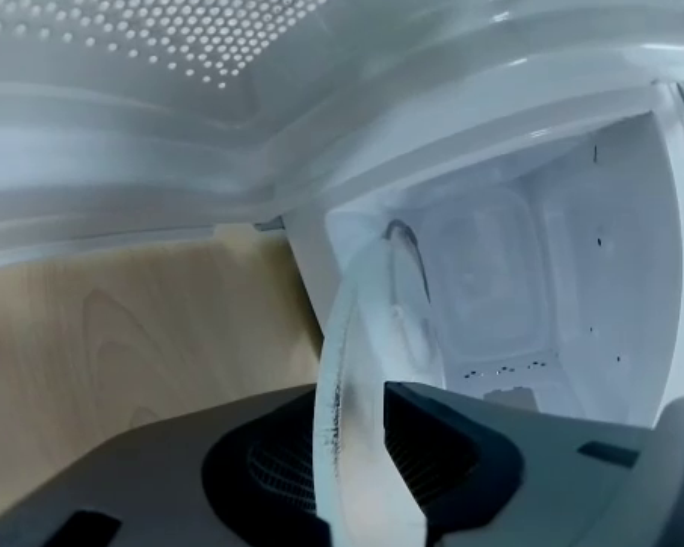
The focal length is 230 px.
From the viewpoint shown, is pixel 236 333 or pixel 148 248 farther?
pixel 236 333

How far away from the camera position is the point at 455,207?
30.7cm

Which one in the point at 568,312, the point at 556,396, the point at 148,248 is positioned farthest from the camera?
the point at 568,312

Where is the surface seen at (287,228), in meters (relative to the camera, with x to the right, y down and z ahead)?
(-0.033, -0.027, 0.135)

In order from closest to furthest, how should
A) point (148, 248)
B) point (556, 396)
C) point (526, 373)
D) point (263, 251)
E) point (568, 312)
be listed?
point (148, 248), point (263, 251), point (556, 396), point (568, 312), point (526, 373)

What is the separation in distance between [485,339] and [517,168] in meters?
0.26

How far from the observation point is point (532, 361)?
285mm

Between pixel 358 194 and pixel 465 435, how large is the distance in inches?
4.24

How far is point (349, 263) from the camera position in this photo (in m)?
0.14

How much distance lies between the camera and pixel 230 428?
0.06 metres

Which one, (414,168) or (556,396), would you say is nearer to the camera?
(414,168)

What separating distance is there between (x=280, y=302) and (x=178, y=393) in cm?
7.7

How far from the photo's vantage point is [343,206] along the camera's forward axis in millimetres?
120

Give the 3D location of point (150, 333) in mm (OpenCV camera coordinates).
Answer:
(-79, 24, 79)

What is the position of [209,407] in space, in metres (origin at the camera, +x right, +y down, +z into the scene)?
(-0.062, 0.061, 0.090)

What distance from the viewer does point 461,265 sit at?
12.69 inches

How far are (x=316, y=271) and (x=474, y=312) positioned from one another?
0.30 metres

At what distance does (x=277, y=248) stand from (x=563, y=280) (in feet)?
1.18

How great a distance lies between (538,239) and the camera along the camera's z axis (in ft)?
0.86

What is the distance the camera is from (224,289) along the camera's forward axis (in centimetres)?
11.4

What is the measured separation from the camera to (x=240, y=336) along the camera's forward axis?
11.5cm

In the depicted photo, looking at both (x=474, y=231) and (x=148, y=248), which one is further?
(x=474, y=231)

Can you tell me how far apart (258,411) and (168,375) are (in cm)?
4.6
